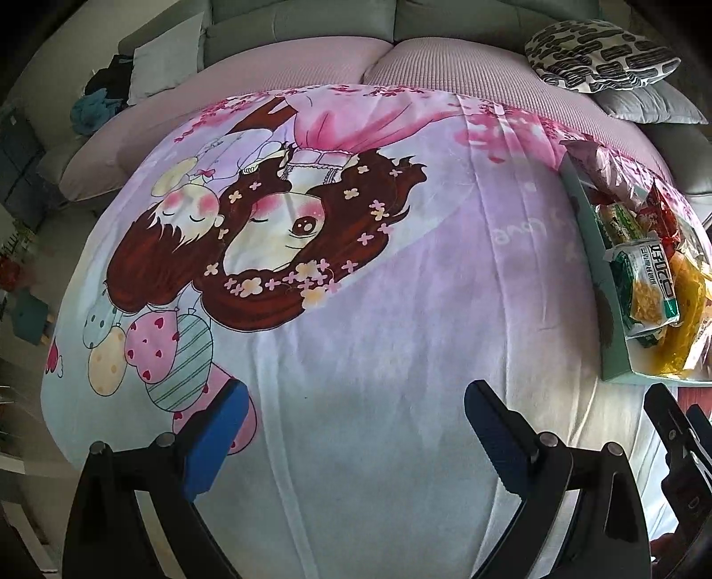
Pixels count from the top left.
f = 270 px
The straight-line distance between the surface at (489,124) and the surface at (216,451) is 379 mm.
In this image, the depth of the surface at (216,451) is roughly 77 mm.
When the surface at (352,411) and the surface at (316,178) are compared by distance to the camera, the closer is the surface at (352,411).
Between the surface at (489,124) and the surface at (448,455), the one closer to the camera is the surface at (448,455).
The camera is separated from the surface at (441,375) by 147 mm.
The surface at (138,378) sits 159 mm from the camera.
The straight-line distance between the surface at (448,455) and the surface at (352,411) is 60 mm.
